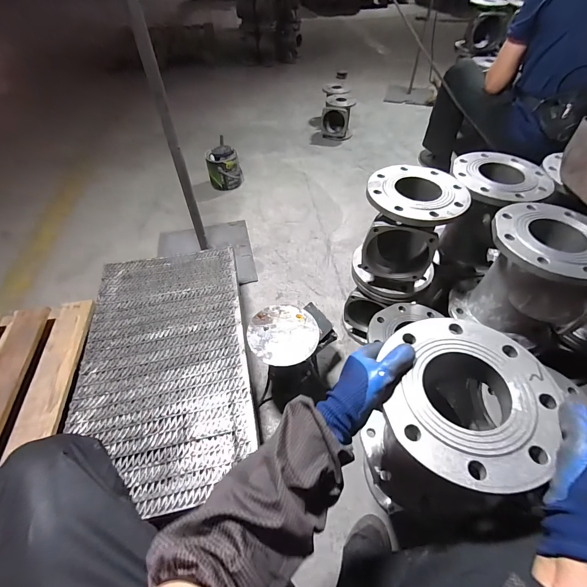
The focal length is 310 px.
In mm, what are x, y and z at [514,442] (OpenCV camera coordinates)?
(242, 163, 337)

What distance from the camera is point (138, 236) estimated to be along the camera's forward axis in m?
1.337

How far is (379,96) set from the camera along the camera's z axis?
2358 millimetres

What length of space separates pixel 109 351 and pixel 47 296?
59.3 centimetres

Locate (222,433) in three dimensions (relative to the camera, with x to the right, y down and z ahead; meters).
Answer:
(-0.145, 0.287, 0.632)

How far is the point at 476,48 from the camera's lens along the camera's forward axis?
168.6 centimetres

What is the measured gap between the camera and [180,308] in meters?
0.843

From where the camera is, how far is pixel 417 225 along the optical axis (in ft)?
2.055

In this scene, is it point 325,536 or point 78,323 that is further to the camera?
point 78,323

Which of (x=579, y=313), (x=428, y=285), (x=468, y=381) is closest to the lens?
(x=468, y=381)

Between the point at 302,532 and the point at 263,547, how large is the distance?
3.9 centimetres

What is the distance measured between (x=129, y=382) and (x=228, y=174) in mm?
1116

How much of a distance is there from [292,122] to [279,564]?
2257mm

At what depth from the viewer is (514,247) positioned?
560mm

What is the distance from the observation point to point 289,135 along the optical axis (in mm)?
1950

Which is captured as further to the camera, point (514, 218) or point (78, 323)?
point (78, 323)

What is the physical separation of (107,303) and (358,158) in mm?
1474

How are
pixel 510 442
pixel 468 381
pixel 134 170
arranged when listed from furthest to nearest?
pixel 134 170
pixel 468 381
pixel 510 442

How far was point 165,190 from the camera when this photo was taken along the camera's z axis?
171.0 cm

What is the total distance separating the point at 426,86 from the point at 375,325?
7.989 ft

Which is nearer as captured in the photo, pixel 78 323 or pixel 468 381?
pixel 468 381

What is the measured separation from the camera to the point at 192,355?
0.752 metres

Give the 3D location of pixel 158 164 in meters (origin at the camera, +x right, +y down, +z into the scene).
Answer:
(-0.848, -0.810, 1.930)
